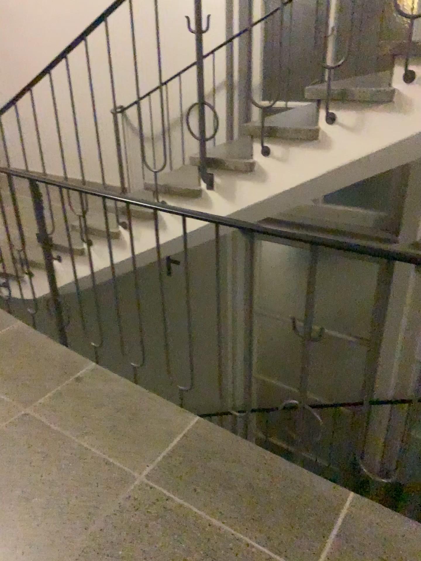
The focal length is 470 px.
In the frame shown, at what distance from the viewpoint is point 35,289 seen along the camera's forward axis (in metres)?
2.86

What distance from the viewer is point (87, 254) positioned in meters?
2.37

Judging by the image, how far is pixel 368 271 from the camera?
428 centimetres

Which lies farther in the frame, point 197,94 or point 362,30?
point 362,30

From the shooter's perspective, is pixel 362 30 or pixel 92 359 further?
pixel 362 30

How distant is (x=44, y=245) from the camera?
237 cm

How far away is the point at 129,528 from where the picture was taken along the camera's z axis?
60.7 inches

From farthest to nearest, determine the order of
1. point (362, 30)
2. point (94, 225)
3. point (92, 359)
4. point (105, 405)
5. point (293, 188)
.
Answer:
point (362, 30) → point (94, 225) → point (92, 359) → point (293, 188) → point (105, 405)

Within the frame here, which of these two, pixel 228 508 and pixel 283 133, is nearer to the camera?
pixel 228 508

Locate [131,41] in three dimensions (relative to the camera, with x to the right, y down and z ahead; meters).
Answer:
(-0.44, -1.31, 2.63)

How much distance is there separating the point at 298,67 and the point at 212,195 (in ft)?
5.94

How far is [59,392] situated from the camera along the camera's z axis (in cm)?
216

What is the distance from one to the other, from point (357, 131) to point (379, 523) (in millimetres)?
1469

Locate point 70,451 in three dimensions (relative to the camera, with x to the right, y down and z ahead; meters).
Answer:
(-0.55, 0.70, 1.84)

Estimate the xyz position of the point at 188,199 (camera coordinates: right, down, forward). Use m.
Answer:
(-0.11, -0.40, 2.47)

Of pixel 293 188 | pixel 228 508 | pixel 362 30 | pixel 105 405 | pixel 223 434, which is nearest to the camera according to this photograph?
pixel 228 508

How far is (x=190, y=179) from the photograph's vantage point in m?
2.66

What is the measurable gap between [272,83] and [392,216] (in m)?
1.47

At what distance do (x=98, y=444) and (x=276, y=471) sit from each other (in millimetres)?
704

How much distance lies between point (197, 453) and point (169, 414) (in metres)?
0.25

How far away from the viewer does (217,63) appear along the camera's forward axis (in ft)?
12.7

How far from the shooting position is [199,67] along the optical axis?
2.82 meters

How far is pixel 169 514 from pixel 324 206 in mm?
3192
